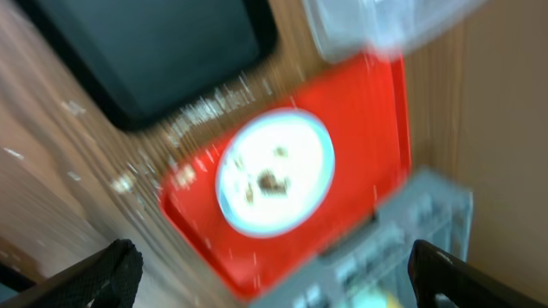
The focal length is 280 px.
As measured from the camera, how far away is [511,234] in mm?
649

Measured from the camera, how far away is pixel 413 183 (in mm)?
606

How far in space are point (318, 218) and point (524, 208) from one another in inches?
18.07

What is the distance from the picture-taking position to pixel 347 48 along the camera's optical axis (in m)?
0.381

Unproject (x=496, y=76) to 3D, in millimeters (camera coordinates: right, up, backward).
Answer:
(399, 139, -497)

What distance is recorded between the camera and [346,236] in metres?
0.556

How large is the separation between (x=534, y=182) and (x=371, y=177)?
324 millimetres

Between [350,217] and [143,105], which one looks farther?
[350,217]

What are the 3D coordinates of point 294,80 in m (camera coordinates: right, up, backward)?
(0.027, 0.096, -0.370)

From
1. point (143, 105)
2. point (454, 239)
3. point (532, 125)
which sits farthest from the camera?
point (454, 239)

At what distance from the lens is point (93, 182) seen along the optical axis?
0.986 ft

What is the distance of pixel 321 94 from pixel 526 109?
38.2 centimetres

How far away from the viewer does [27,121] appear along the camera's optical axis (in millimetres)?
254

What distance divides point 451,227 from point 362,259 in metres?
0.264

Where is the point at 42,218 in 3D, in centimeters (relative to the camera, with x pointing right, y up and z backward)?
(-24.1, -6.7, -29.0)

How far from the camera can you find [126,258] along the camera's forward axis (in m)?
0.088

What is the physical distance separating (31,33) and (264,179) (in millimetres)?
282

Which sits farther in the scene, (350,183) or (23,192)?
(350,183)

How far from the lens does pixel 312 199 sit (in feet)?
1.484

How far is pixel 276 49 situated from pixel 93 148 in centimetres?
23.0

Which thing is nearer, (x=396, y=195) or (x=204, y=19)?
(x=204, y=19)

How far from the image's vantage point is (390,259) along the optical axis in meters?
0.504

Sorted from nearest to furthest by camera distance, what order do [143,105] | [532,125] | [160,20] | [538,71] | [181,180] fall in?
[160,20] < [143,105] < [181,180] < [538,71] < [532,125]
